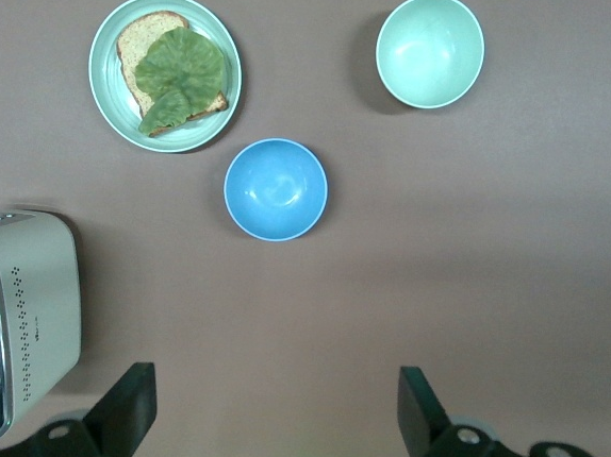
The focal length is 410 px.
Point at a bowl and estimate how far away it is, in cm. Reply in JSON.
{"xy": [431, 41], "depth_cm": 54.8}
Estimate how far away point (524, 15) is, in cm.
55.4
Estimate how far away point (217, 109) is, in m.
0.559
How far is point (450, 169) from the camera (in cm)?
59.1
